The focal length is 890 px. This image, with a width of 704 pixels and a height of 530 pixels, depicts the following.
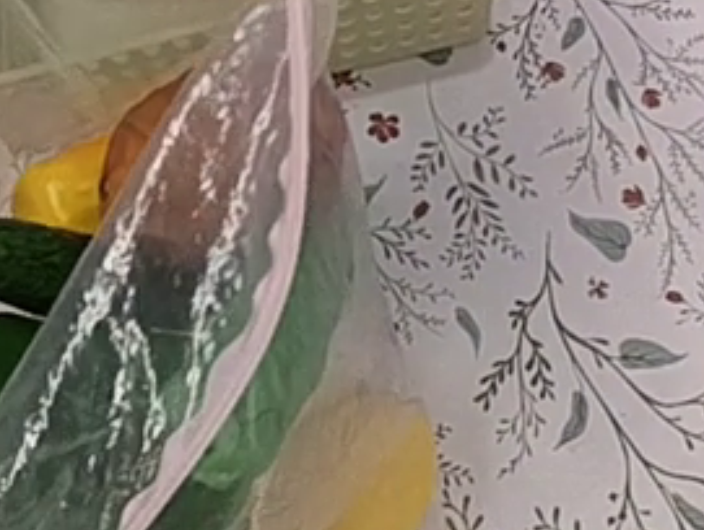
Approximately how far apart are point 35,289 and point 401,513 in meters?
0.173

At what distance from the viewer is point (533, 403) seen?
15.56 inches

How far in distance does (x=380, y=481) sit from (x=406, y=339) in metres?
0.102

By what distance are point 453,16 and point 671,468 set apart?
23.6cm

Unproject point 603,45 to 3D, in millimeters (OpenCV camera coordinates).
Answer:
(135, -111, 446)

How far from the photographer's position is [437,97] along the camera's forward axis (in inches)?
17.49

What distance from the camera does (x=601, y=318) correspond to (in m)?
0.404

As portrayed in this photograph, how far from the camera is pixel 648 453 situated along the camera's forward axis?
1.260 feet

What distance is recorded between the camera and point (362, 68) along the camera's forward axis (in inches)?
17.63

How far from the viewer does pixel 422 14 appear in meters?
0.408

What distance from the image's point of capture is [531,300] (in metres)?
0.410

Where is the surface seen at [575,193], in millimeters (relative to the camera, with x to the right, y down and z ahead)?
(109, -33, 424)

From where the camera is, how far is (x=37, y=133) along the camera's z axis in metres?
0.427

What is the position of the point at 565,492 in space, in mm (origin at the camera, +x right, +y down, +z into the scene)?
(96, 101, 382)

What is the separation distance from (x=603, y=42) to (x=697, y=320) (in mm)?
152

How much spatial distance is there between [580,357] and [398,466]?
120 mm

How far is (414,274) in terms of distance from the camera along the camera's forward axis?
417mm
